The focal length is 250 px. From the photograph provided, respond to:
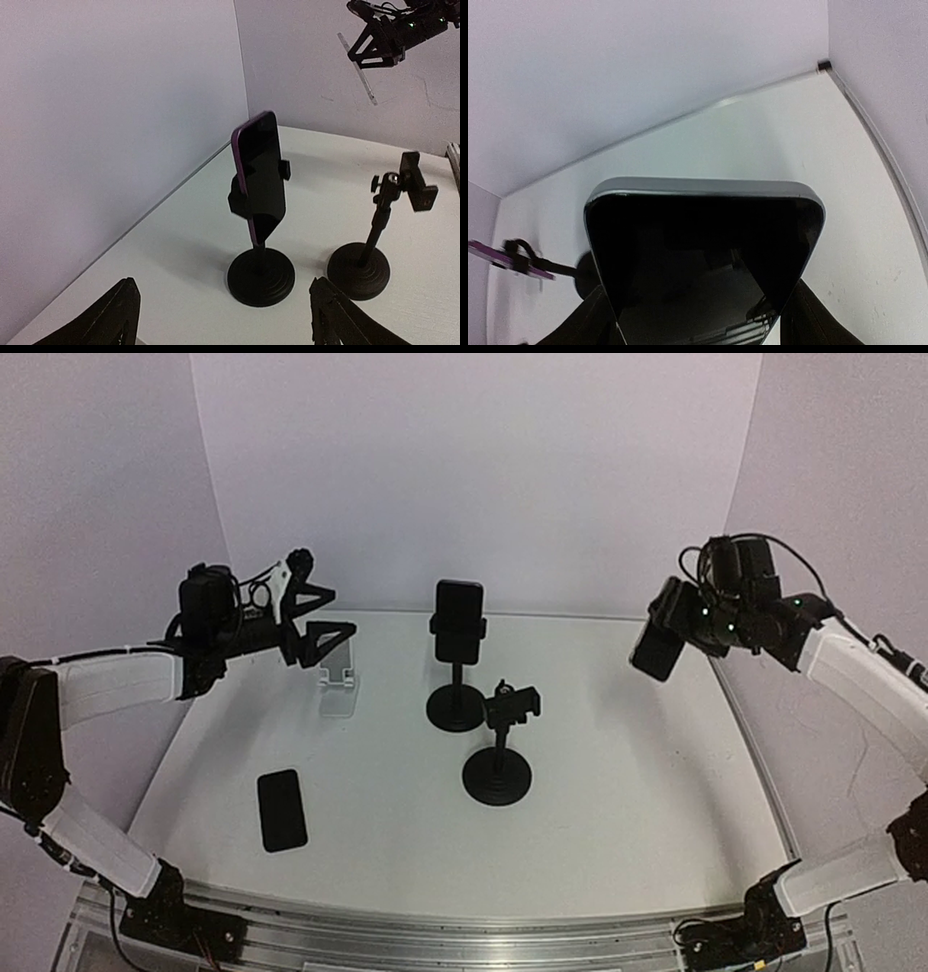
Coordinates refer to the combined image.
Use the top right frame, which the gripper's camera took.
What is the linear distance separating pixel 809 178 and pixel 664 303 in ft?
1.12

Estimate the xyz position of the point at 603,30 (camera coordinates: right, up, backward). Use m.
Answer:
(-0.157, 0.248, -0.365)

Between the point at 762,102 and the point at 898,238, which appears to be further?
the point at 762,102

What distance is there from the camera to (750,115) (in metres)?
0.45

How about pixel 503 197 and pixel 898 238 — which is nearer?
pixel 898 238

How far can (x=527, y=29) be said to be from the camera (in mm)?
315

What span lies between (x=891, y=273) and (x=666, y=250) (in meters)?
0.36

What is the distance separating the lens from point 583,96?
0.48 metres

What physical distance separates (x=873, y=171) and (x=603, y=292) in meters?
0.40

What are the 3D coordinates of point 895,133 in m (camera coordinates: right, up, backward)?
(0.326, 0.064, -0.303)

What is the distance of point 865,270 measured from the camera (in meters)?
0.27

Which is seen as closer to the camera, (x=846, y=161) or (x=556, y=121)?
(x=846, y=161)

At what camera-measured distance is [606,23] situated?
353 mm

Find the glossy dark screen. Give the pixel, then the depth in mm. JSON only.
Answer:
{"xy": [705, 258], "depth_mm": 75}

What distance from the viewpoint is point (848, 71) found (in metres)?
0.39

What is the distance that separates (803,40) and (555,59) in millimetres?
498

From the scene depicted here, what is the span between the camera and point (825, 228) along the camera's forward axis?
1.049ft

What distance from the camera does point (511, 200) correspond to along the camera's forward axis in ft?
2.20
